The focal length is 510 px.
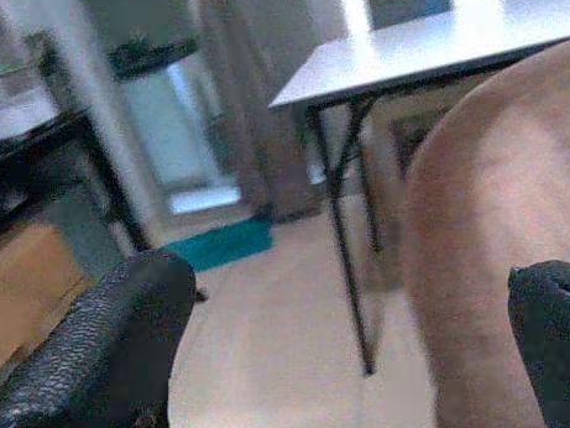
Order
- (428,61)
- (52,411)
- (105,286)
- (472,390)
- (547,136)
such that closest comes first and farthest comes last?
(52,411)
(105,286)
(472,390)
(547,136)
(428,61)

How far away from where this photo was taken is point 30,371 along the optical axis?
6.2 centimetres

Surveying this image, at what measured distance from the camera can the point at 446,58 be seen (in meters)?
0.877

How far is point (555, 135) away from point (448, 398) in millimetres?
367

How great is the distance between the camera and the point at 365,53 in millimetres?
1112

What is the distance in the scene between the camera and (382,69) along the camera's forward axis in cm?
93.6

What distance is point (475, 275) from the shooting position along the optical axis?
1.701 ft

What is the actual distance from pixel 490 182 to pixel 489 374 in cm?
22.0

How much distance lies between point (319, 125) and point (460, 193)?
1.388ft

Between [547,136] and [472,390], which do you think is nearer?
[472,390]

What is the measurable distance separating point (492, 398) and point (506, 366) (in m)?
0.036

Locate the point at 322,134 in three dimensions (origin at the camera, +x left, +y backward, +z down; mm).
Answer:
(-71, -955, -149)

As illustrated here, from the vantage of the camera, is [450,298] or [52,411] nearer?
[52,411]

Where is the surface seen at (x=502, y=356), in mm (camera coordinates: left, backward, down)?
(-222, -495, 146)

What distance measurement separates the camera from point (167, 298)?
87mm

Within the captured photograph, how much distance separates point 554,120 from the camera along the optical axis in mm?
644

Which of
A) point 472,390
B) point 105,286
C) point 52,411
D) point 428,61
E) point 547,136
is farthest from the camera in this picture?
point 428,61

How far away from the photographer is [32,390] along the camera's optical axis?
6.0 centimetres

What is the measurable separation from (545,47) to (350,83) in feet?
1.049

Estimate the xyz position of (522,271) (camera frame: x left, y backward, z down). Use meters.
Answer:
(-0.048, -0.099, 0.012)

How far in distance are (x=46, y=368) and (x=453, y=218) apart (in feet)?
1.760

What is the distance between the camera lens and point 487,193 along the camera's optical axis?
0.571m

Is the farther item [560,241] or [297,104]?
[297,104]
